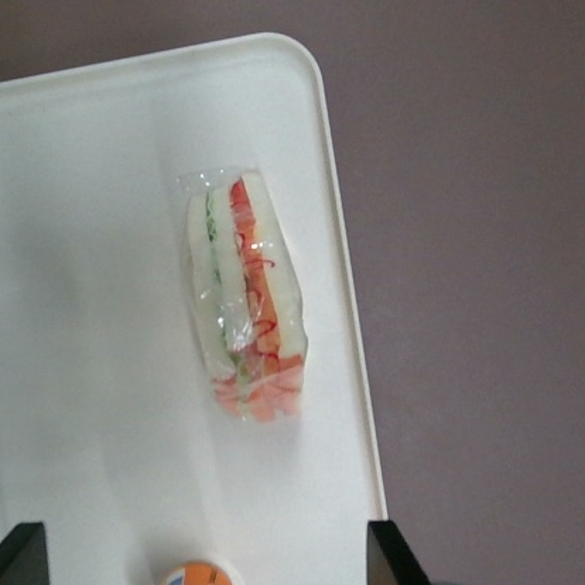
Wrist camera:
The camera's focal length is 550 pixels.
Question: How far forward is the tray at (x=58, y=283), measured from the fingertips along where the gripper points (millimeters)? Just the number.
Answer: 203

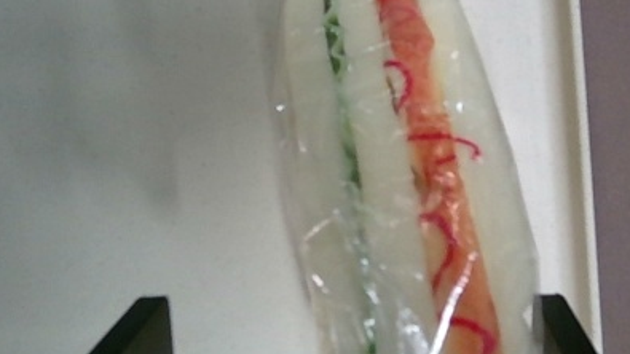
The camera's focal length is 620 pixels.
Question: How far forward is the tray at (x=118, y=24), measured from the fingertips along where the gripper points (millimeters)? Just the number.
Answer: 54

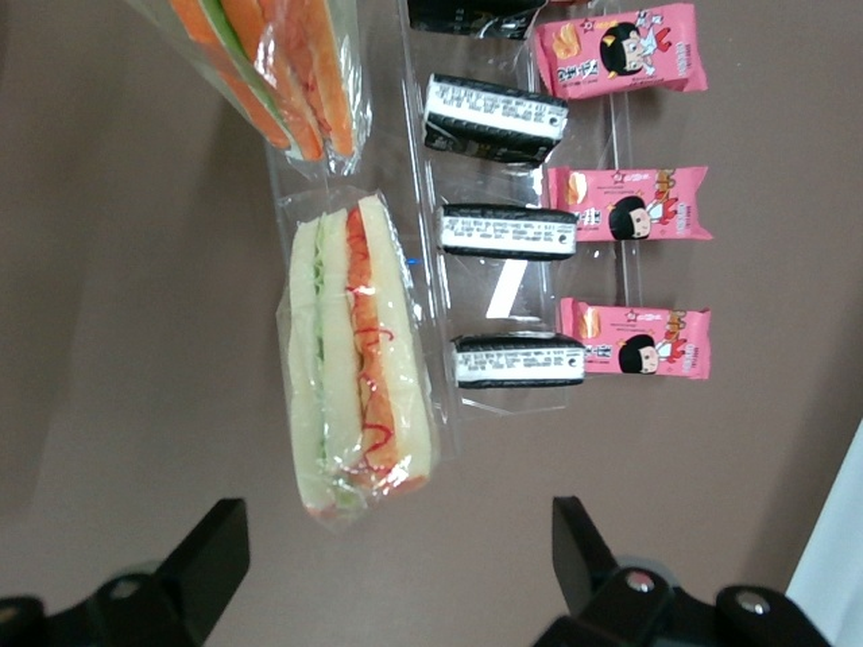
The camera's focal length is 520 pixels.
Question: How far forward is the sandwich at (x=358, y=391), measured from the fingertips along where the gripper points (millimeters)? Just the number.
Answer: 42

